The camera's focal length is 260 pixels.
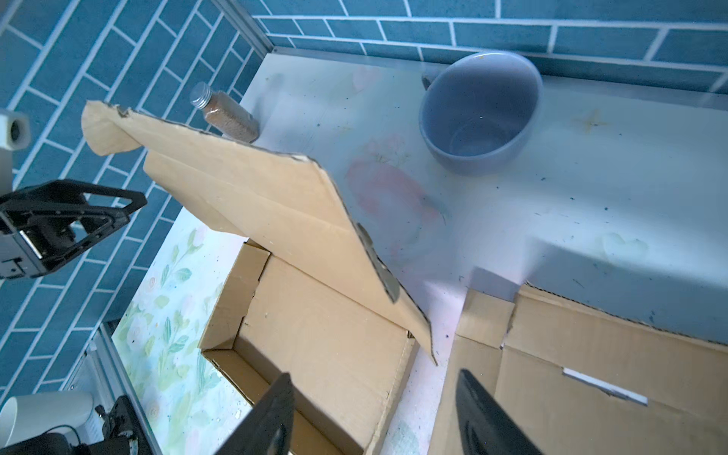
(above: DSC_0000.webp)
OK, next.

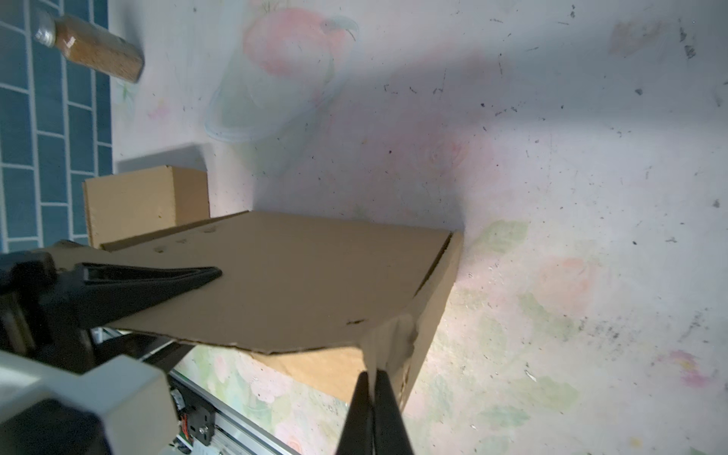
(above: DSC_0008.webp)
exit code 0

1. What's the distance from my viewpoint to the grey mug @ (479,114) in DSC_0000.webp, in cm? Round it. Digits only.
32
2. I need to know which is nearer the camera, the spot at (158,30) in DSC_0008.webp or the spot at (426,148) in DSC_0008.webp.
spot at (426,148) in DSC_0008.webp
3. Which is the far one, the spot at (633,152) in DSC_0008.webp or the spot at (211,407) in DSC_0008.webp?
spot at (211,407) in DSC_0008.webp
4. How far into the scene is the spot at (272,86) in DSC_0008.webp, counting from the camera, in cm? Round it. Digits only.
34
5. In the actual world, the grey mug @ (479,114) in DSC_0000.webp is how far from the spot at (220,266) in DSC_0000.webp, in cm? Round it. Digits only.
49
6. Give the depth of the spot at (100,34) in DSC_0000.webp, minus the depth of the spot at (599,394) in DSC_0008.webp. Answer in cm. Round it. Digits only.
23
